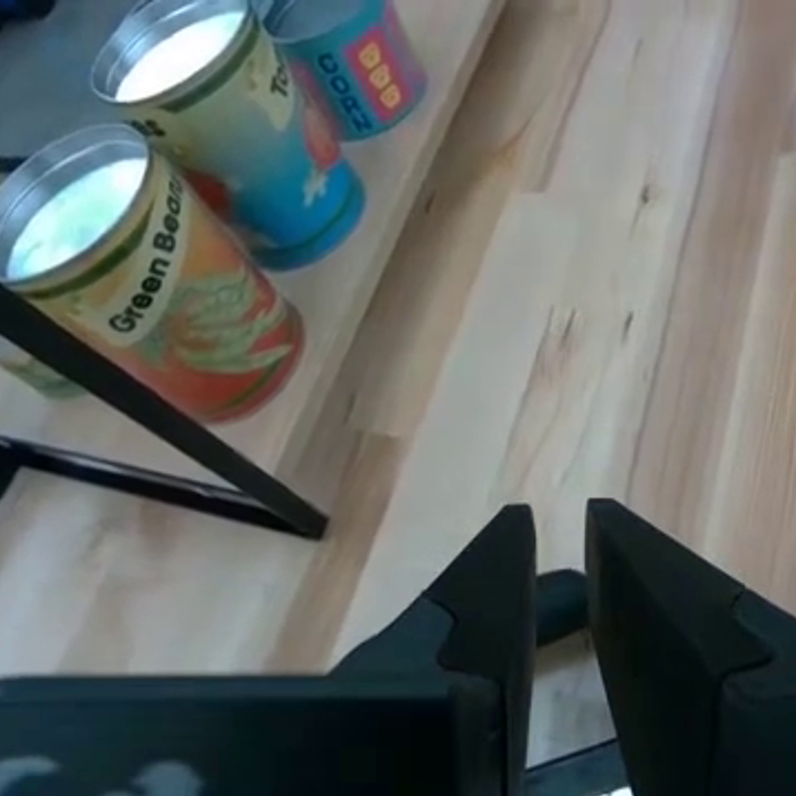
In gripper coordinates, the vertical delta from the gripper's pointing axis to the small salmon can seen at column 341, row 36 is 4 in up.
To be level with the small salmon can seen at column 341, row 36, the gripper must still advance 10 in.
